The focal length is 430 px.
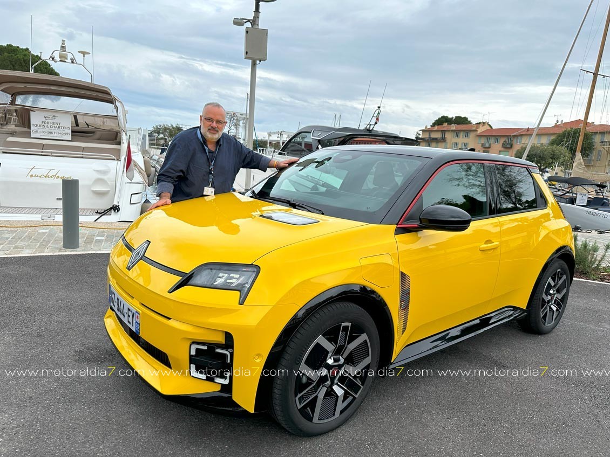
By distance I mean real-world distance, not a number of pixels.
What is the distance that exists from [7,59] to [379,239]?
59.0 metres

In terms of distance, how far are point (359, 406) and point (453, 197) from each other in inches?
58.8

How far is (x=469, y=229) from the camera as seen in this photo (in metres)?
2.90

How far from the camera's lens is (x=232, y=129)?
18.8 m

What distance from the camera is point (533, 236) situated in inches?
137

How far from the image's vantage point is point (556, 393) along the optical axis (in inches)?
119

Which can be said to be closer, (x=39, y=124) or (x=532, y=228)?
(x=532, y=228)

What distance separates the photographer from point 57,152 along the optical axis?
7297 millimetres

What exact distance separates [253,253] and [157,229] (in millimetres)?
756

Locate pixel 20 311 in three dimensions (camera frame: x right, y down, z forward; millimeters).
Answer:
(-2343, 682, 3574)

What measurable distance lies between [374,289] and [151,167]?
423 inches

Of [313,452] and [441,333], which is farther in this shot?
[441,333]

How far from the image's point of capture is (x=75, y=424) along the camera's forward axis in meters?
2.26

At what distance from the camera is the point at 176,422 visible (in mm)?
2344

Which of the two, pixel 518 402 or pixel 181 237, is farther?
pixel 518 402

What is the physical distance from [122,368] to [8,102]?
7.64 meters

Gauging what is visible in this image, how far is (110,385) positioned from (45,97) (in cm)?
759

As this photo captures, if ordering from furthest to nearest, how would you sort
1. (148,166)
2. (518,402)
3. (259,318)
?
(148,166), (518,402), (259,318)

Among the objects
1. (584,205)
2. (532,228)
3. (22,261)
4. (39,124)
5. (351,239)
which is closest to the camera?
(351,239)

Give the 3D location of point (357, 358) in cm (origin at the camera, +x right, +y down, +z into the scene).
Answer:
(28, 71, 237)

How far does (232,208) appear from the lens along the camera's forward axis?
2922 millimetres

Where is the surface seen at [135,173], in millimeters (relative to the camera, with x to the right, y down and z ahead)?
(-2899, -945, 7418)

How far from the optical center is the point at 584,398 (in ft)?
9.81
